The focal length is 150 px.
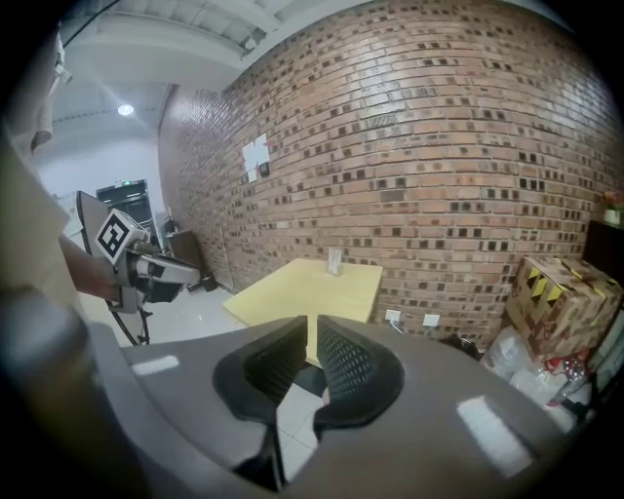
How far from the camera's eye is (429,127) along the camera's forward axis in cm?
44.5

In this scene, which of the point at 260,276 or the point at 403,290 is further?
the point at 260,276

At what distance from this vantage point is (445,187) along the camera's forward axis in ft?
1.65

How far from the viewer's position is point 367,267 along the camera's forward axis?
79.4 centimetres

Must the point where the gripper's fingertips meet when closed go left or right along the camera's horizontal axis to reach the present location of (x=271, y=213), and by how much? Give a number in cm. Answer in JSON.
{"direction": "left", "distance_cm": 30.9}

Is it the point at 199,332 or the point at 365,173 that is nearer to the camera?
the point at 365,173

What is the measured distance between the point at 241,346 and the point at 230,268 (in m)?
2.07

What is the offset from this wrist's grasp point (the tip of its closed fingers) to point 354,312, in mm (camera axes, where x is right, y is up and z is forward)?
(157, -192, 383)

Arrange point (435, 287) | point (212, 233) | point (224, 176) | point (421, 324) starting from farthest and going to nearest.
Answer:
1. point (212, 233)
2. point (224, 176)
3. point (421, 324)
4. point (435, 287)

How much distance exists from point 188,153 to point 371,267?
9.490 ft

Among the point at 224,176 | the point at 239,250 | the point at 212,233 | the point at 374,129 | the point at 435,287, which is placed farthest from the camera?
the point at 212,233

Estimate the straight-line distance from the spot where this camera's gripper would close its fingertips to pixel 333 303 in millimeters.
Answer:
495

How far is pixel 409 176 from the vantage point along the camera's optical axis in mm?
574

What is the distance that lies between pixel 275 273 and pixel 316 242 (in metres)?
0.33

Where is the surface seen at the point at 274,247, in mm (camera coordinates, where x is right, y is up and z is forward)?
(-317, -24, 1197)

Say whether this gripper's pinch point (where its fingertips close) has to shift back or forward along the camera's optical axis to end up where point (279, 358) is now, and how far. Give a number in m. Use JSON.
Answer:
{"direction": "back", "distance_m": 0.034}

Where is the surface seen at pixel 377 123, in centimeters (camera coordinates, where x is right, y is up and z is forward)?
(31.3, 58.2, 55.5)

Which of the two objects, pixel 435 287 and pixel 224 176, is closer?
pixel 435 287

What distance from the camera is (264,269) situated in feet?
4.52

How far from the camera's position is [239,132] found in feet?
3.31

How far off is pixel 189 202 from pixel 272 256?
213.8cm

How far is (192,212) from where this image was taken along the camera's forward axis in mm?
2096

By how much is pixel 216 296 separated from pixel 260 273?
1321 millimetres

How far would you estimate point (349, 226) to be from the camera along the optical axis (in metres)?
0.81

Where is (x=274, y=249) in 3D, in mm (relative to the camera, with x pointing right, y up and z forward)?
(-319, -41, 1204)

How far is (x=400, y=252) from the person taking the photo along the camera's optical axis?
2.314ft

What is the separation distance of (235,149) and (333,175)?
0.99 m
